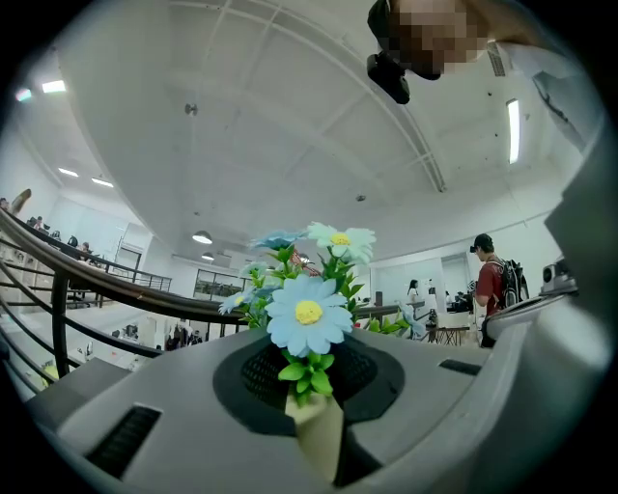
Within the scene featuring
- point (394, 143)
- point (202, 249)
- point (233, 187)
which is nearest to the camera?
point (394, 143)

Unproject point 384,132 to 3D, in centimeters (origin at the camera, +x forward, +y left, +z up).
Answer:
(187.8, -126.0, 186.3)

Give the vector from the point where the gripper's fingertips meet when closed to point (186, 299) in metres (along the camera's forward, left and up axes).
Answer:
(0.301, 0.438, -0.139)

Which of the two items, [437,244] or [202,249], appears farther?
[202,249]

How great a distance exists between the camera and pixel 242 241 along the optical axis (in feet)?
20.090

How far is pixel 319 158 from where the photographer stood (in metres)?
2.600

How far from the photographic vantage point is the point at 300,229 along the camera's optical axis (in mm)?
5172

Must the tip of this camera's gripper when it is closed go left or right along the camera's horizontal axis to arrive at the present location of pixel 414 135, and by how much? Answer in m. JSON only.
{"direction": "right", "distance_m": 1.697}

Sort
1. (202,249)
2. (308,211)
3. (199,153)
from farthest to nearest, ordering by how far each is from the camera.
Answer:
(202,249), (308,211), (199,153)

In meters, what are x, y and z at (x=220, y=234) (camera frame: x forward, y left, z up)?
(5.531, 3.647, 0.438)

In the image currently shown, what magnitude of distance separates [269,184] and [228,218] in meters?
2.212

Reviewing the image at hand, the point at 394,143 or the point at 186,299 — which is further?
the point at 394,143

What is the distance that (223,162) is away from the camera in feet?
8.624

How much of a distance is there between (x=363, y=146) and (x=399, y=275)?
4.594 meters

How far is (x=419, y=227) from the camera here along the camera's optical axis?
2.956 m

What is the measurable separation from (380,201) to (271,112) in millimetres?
3191

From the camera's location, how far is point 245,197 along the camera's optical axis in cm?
370.9

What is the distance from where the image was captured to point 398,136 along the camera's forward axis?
1875mm

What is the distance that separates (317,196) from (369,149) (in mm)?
1718

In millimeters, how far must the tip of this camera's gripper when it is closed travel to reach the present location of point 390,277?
6032

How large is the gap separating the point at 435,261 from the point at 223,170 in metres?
6.605

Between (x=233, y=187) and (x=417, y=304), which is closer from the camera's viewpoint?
(x=417, y=304)

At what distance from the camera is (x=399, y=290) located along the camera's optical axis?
15.446 feet

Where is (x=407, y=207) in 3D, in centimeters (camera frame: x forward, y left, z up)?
(324.9, -252.3, 96.2)

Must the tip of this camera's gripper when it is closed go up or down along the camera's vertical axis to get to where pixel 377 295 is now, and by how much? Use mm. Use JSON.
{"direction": "down", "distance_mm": 1321}

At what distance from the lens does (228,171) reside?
2.862 meters

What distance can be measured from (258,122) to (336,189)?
221.4cm
